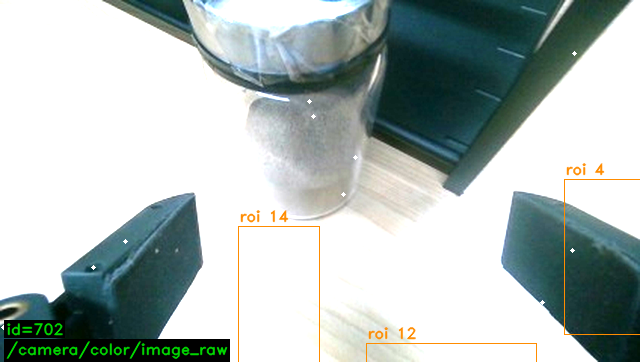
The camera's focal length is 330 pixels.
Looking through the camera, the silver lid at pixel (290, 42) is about 73 mm away.
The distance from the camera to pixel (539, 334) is 137 mm.
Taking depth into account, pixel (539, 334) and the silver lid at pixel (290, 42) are 152 mm apart.
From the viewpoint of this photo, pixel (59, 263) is 152 mm away.
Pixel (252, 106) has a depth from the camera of 92 mm.
